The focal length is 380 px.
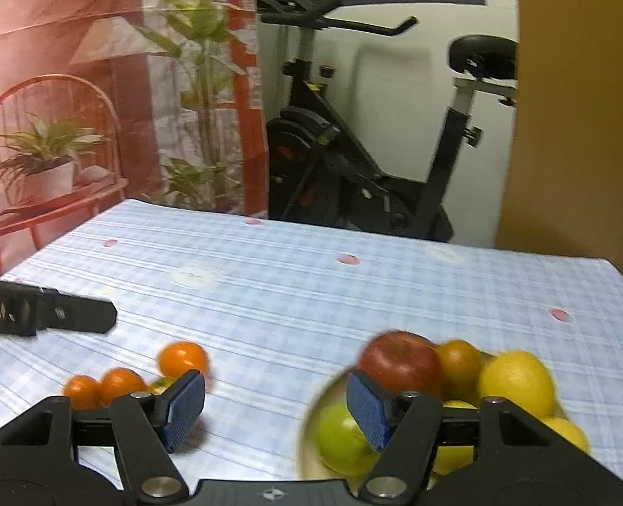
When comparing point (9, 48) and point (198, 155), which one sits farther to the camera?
point (198, 155)

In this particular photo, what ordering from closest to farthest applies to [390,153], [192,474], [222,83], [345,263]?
1. [192,474]
2. [345,263]
3. [222,83]
4. [390,153]

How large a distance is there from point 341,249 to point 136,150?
2.558 feet

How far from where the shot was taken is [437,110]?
1228 mm

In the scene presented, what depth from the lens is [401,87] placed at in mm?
1289

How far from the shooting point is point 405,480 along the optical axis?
5.7 centimetres

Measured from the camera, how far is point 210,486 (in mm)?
53

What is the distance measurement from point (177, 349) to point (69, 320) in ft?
0.413

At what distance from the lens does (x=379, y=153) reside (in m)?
1.462

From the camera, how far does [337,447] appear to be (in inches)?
7.90

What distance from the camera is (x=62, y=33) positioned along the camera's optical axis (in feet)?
2.303

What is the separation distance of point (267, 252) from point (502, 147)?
0.993m

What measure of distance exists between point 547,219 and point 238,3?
1.077 meters

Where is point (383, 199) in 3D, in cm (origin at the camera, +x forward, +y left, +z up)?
(107.7, -20.7, 15.3)

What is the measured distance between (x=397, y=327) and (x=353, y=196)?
97.5 centimetres

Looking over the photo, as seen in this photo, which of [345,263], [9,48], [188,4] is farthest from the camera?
[188,4]

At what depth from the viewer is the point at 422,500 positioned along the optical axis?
0.052 m

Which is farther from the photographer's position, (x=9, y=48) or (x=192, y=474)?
(x=9, y=48)

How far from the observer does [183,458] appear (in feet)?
0.737

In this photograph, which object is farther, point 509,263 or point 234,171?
point 234,171

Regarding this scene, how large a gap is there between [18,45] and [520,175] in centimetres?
111.8

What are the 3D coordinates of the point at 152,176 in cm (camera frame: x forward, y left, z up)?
(105.2, 46.6, 23.4)

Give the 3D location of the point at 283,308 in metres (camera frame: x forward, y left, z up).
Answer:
(0.383, 0.028, -0.056)
